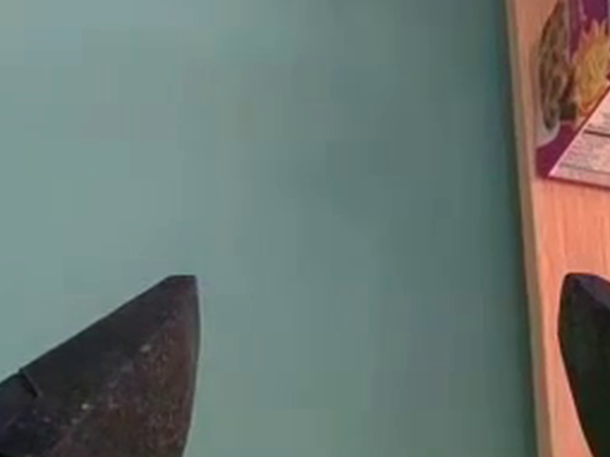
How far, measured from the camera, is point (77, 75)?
37.0 cm

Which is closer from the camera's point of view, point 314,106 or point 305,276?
point 305,276

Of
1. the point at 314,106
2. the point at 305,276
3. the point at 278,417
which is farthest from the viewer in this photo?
the point at 314,106

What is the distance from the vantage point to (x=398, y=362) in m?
0.32

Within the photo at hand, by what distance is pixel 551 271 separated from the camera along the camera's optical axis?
0.984 feet

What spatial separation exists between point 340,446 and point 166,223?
118 mm

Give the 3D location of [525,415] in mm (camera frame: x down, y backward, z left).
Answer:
(75, -317, -89)

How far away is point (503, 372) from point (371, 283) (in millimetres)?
66

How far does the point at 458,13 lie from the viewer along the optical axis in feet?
1.39

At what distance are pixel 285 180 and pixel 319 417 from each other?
0.11 metres

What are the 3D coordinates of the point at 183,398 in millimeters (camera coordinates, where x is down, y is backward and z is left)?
(20, -96, 15)

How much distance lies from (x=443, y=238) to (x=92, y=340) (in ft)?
0.92

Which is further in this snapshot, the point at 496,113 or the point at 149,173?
the point at 496,113

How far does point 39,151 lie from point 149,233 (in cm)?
6.4

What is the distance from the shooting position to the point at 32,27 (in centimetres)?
38.0

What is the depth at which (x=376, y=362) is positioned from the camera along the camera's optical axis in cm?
32.1

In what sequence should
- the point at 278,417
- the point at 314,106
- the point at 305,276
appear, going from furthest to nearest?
the point at 314,106 → the point at 305,276 → the point at 278,417

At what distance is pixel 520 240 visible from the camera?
35.7cm

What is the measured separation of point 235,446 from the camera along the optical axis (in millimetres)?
298

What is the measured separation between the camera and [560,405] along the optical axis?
0.27 metres

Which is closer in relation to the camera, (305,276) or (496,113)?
(305,276)

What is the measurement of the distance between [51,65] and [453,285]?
214 millimetres

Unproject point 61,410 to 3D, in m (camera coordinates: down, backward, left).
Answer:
(0.016, -0.069, 0.021)
